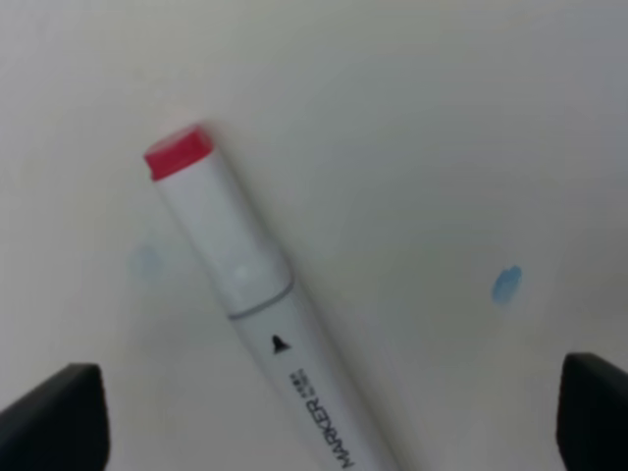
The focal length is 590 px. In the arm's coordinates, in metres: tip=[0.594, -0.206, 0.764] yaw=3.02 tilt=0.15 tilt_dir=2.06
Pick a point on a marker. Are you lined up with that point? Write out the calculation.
Marker: pixel (271, 314)
Going straight down, the gripper lands at: (319, 296)
Offset right in the image: about -0.012 m
Offset up in the image: about 0.002 m
Image right, in the arm's axes = (cos(yaw), sin(yaw)) = (cos(3.02), sin(3.02)) = (-0.993, 0.121)
Image up, in the arm's axes = (-sin(yaw), cos(yaw)) = (-0.121, -0.993)
Move = offset right * image right + offset up * image up = -0.012 * (-0.993, 0.121) + 0.002 * (-0.121, -0.993) = (0.012, -0.003) m
New position = tip + move = (0.594, -0.206) + (0.012, -0.003) = (0.606, -0.209) m
Length of the move = sqrt(0.012^2 + (-0.003)^2) = 0.012 m
Lined up (within 0.02 m)? 0.012 < 0.02, so yes
